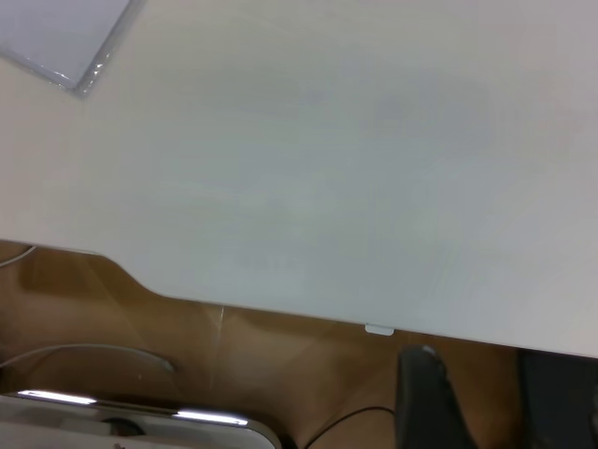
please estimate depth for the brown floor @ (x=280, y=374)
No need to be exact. 0.63 meters
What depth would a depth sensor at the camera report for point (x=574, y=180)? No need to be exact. 0.43 meters
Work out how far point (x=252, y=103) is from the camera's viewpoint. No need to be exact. 0.44 meters
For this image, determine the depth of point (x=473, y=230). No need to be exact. 0.43 meters
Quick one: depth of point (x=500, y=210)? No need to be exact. 0.43 meters
